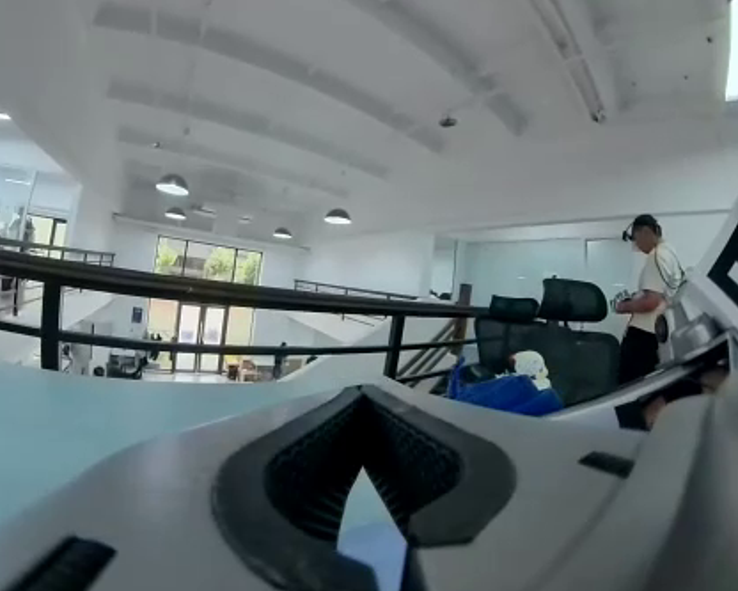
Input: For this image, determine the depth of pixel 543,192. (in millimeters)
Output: 3778
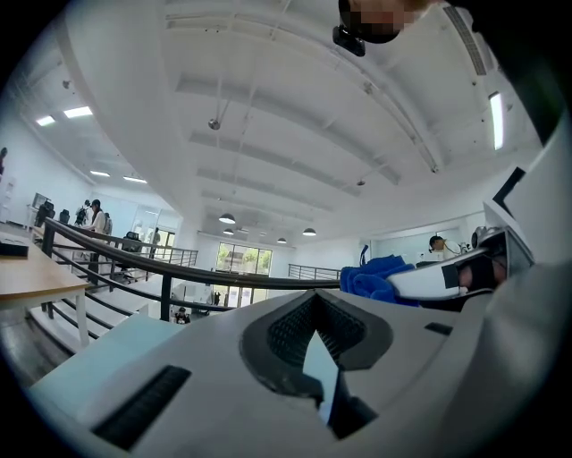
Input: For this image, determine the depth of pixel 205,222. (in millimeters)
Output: 6211
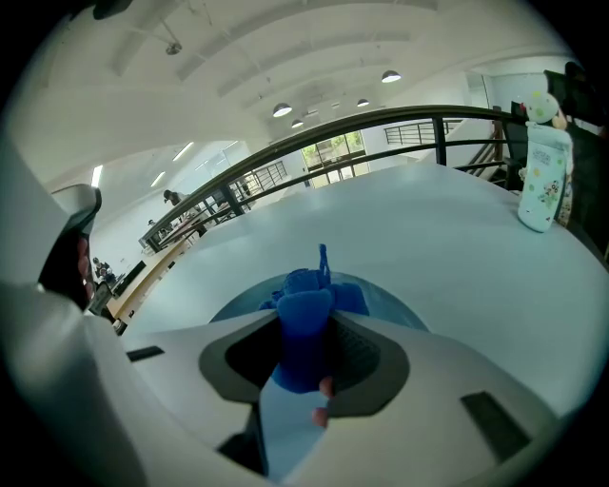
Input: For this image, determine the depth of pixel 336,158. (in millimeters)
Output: 6293
